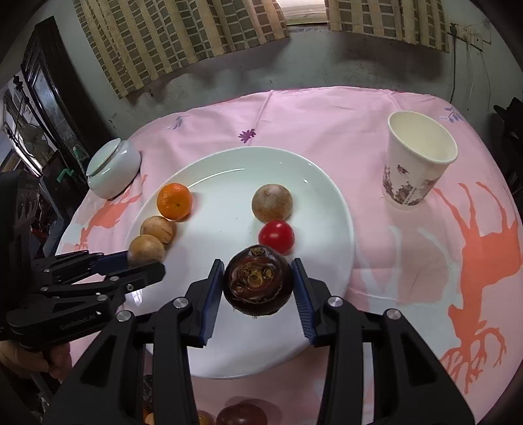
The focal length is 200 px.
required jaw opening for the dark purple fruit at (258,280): 0.039 m
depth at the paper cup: 0.148 m
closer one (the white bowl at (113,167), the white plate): The white plate
